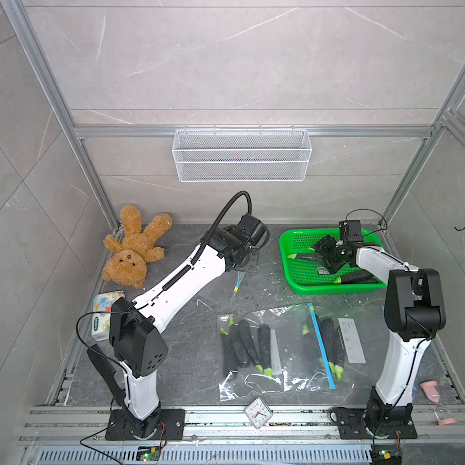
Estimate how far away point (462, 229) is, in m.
0.836
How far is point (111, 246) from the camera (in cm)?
103.8
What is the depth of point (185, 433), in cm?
74.5
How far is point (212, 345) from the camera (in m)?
0.891
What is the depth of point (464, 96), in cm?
84.4
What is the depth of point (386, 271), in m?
0.627
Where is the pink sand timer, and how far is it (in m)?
(431, 388), 0.798 m
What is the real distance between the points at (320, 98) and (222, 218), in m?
0.565
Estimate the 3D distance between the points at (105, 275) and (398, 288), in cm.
89.6
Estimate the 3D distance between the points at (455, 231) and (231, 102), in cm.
77.9
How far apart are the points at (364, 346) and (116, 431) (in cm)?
75.1
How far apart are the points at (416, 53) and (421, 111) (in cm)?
18.5
